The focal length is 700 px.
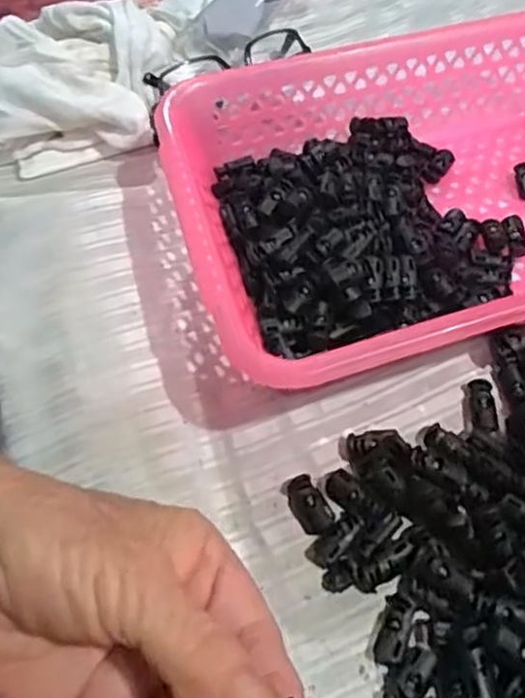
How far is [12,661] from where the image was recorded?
23.7 cm

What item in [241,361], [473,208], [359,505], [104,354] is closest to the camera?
[241,361]

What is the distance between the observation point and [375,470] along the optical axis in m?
0.347

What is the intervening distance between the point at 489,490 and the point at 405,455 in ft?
0.137

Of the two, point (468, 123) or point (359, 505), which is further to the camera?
point (468, 123)

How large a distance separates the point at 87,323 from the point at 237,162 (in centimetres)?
14.0

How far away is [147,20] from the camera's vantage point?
1.566 ft

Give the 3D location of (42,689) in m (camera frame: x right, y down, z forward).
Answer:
(-0.066, 0.101, 0.242)

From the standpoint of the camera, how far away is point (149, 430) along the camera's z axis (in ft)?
1.229

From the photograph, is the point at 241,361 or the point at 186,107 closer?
the point at 241,361

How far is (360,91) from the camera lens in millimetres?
436

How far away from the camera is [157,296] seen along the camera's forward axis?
416mm

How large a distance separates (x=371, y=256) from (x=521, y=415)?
11.2cm

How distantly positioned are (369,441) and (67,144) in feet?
0.921

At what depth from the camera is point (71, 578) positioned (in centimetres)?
22.1

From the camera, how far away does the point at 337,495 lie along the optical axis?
35.4 cm

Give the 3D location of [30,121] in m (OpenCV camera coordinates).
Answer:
(-0.151, -0.148, 0.443)

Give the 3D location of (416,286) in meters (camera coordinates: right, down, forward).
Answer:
(0.086, -0.035, 0.386)

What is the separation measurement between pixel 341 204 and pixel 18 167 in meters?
0.227

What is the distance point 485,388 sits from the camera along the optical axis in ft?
1.239

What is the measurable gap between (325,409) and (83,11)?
32.9cm

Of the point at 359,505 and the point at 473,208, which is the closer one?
the point at 359,505

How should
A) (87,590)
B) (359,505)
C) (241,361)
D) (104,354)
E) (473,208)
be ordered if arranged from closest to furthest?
1. (87,590)
2. (241,361)
3. (359,505)
4. (104,354)
5. (473,208)
